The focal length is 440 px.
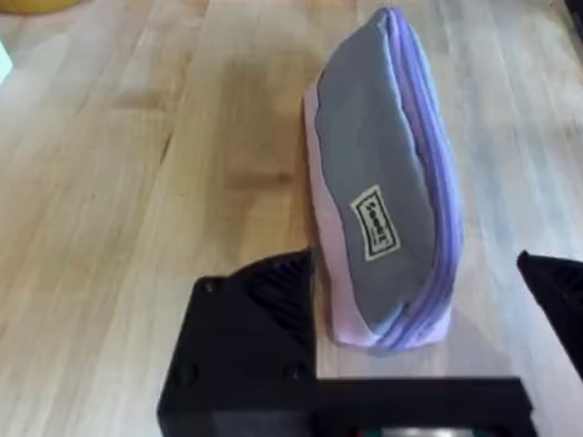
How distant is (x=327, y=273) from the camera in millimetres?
273

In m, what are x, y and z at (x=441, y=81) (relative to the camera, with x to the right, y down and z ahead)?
(0.127, -0.116, 0.368)

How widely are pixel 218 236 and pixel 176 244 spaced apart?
2.5 cm

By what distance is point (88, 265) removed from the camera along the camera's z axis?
264 mm

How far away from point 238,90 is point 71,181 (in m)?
0.133

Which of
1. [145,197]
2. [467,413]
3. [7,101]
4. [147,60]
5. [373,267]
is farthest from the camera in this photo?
[147,60]

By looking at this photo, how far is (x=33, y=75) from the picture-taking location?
1.083 ft

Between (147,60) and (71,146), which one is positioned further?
(147,60)

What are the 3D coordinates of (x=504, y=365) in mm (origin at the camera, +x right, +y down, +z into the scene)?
(127, 88, 255)

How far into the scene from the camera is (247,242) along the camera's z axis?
0.918ft

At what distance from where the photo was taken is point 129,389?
0.234 metres

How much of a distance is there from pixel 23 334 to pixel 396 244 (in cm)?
20.0

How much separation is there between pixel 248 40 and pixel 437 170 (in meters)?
0.237

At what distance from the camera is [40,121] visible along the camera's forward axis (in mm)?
311

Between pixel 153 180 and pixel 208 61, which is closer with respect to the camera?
pixel 153 180

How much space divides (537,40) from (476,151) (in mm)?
167

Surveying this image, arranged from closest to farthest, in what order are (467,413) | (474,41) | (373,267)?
(467,413), (373,267), (474,41)

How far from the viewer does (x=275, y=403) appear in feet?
0.323

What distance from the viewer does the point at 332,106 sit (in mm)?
278

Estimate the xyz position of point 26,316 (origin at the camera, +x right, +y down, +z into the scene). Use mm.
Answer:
(-142, 53, 247)

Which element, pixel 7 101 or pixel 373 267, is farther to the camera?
pixel 7 101

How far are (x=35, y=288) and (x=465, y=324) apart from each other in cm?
25.0

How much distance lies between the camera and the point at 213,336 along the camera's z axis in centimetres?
12.3
